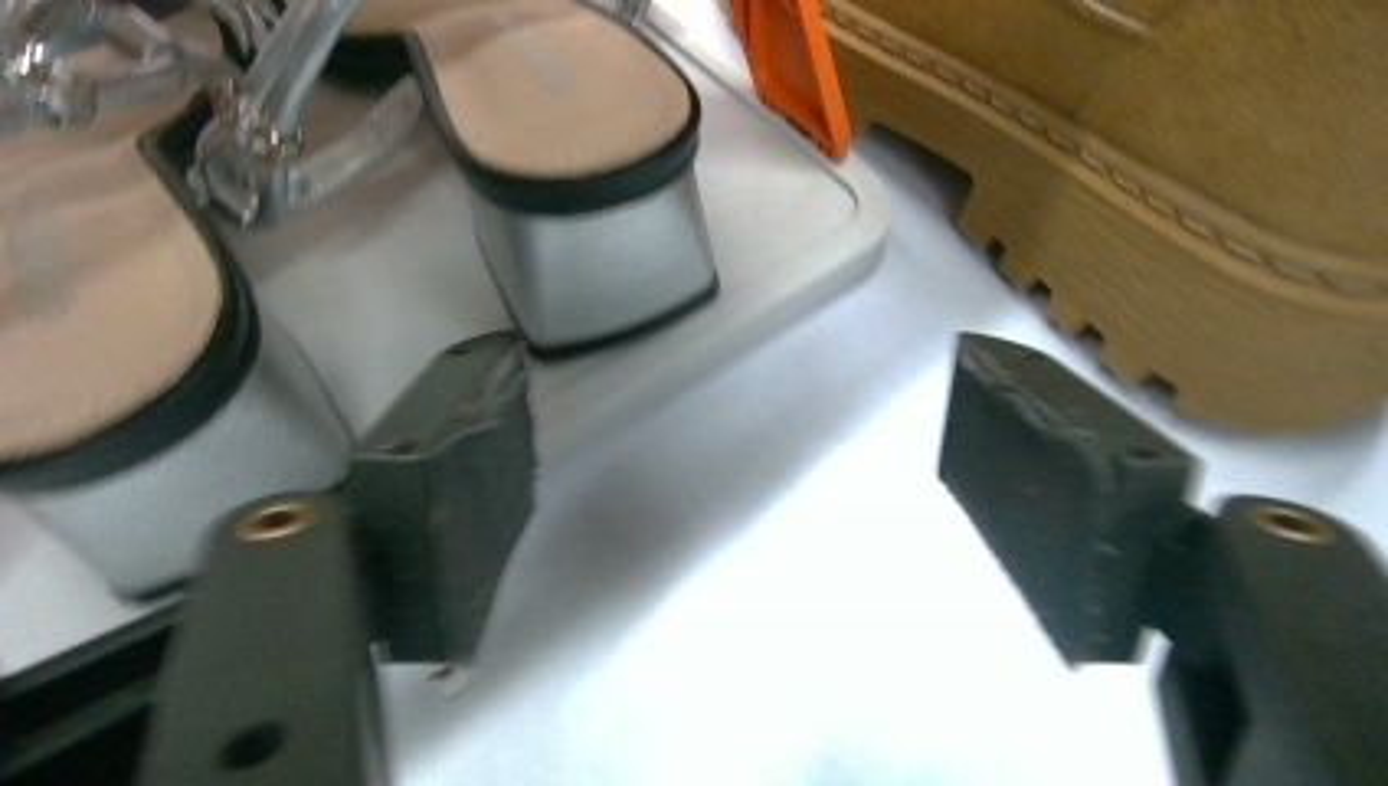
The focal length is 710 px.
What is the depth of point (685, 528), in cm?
16.0
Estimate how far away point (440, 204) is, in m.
0.202
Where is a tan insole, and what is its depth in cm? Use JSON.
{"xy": [564, 103], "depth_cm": 14.2}
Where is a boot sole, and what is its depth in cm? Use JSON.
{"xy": [1225, 322], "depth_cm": 15.2}
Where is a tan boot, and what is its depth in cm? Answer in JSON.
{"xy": [1163, 126], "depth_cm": 14.6}
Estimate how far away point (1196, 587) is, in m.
0.069
